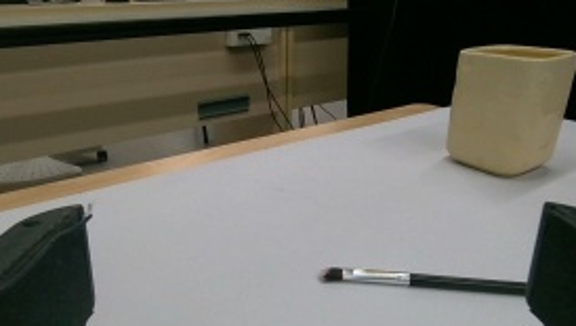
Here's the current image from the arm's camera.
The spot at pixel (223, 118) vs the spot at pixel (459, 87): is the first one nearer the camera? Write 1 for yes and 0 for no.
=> 0
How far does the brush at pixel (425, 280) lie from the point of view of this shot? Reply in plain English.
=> 0.279m.
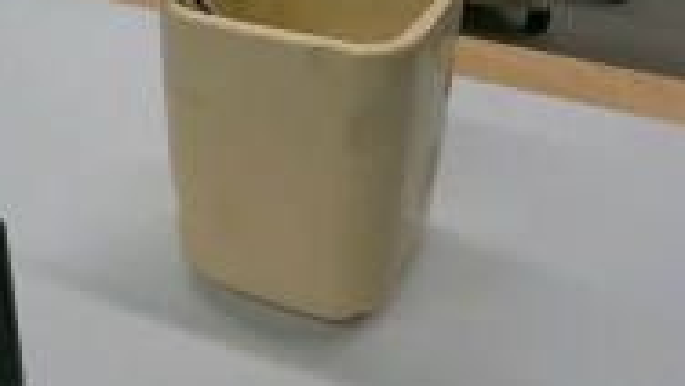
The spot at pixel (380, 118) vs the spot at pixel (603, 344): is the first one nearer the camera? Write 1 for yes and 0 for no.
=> 1
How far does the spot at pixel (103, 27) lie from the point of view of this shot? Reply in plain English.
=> 0.467m.
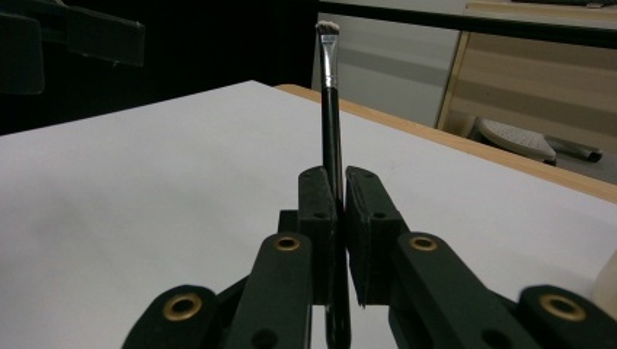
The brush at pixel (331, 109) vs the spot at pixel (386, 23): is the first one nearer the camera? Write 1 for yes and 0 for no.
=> 1
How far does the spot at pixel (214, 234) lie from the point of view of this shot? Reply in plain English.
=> 0.245m.
